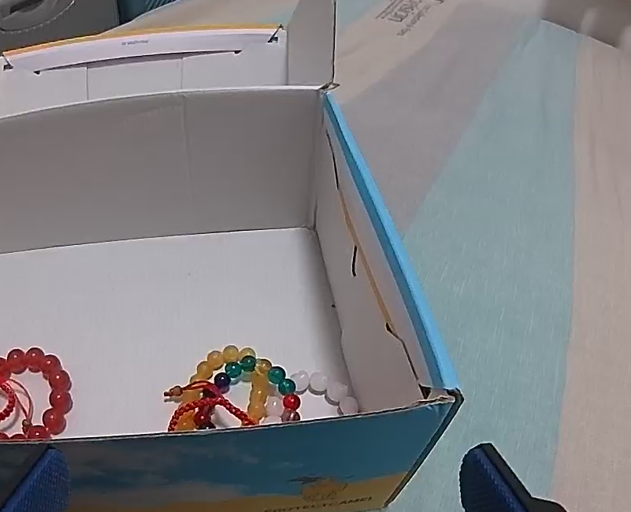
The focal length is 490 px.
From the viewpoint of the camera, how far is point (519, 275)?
0.373 m

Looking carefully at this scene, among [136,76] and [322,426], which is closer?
[322,426]

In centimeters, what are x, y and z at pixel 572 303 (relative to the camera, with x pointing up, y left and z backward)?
(-3.3, -21.0, -35.4)

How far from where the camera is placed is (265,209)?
0.370 meters

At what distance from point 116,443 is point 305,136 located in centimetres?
25.1

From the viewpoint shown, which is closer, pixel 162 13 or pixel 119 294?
pixel 119 294

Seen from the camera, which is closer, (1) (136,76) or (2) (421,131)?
(1) (136,76)

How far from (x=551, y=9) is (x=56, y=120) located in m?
1.220

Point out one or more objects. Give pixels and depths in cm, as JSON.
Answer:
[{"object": "open cardboard box", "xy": [130, 172], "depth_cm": 32.8}]

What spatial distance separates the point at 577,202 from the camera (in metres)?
0.478

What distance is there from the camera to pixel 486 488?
93mm

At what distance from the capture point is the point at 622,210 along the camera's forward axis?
18.98 inches

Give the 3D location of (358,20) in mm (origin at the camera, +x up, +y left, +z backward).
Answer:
(480, -95, -900)

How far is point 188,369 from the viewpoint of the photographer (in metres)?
0.285

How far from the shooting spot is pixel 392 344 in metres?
0.207

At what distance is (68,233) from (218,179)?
0.424ft

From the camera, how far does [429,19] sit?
92.9 cm

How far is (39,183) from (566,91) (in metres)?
0.813
